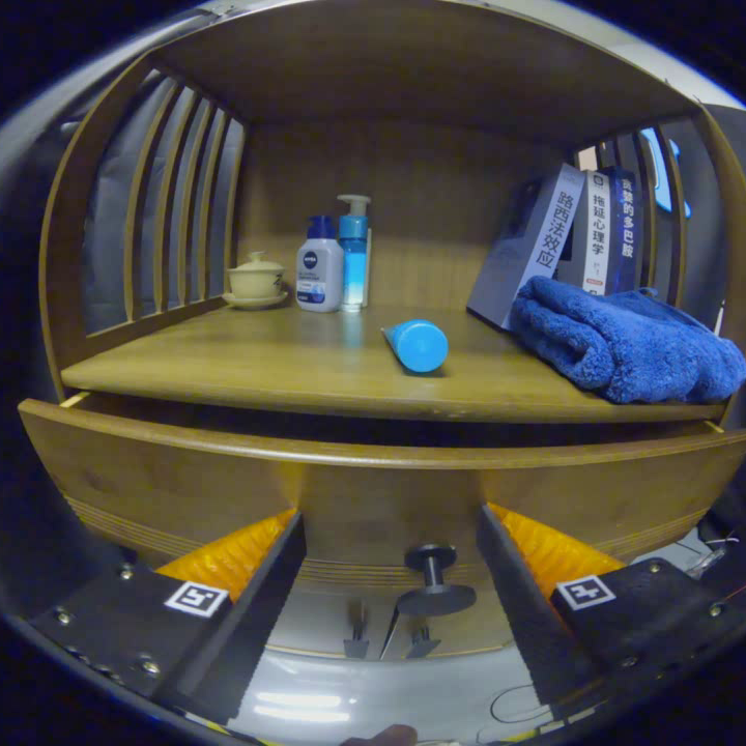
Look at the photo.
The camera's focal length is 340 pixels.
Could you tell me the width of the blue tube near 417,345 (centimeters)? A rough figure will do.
3 cm
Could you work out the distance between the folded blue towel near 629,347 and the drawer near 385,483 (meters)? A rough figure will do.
0.16 m
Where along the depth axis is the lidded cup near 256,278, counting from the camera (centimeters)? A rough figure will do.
38 cm
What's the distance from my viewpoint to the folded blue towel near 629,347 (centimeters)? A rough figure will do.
17 cm
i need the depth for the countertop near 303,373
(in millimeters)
200 mm
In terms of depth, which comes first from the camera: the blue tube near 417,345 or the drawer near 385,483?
the drawer
